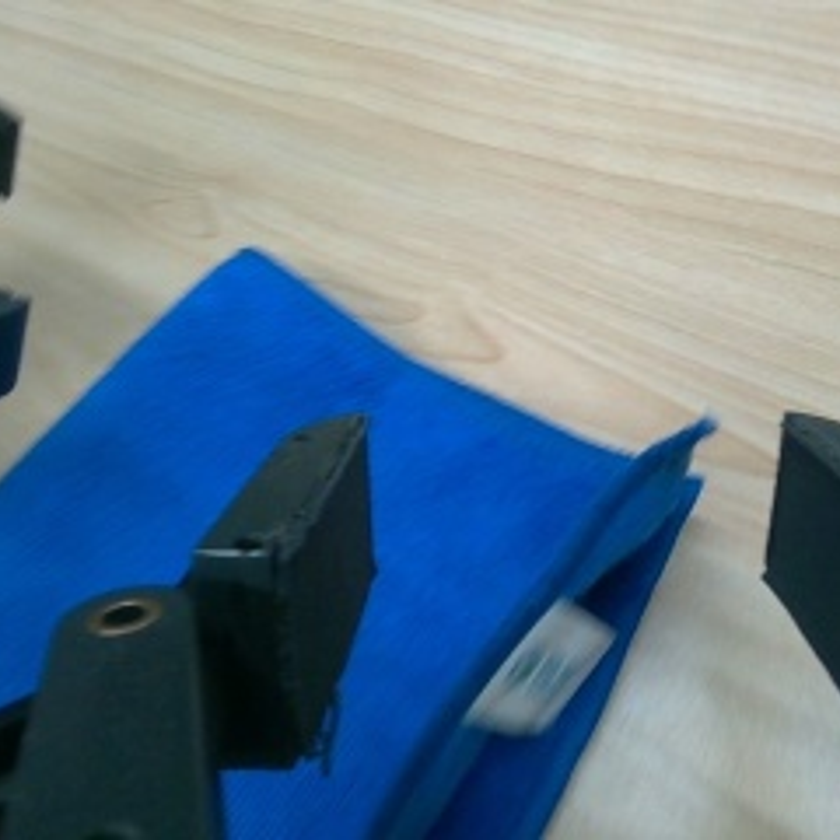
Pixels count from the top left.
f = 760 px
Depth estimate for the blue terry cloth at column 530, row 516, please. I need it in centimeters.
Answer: Around 15.9 centimeters.
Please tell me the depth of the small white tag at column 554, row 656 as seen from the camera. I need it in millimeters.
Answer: About 134 millimeters from the camera.
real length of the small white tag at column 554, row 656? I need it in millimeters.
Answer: It comes to about 25 millimeters.
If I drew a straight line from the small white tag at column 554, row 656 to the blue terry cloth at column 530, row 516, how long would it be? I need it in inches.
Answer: I'd say 1.3 inches.
